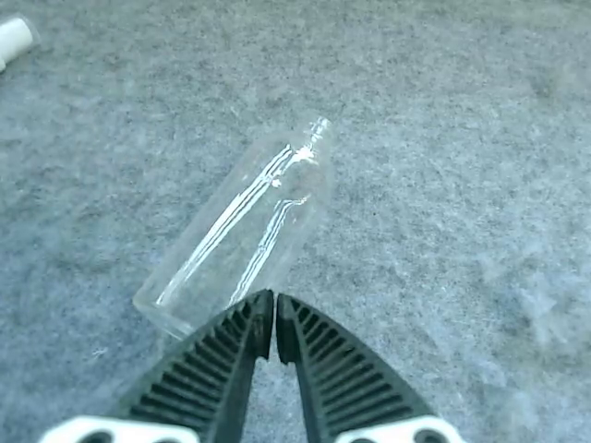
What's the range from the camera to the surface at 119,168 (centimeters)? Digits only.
20.2
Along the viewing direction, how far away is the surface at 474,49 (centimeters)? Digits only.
26.4
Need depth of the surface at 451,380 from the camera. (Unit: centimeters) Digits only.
16.7
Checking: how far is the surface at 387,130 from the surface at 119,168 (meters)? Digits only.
0.138
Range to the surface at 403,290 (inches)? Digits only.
7.2
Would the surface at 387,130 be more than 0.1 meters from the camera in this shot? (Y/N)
Y
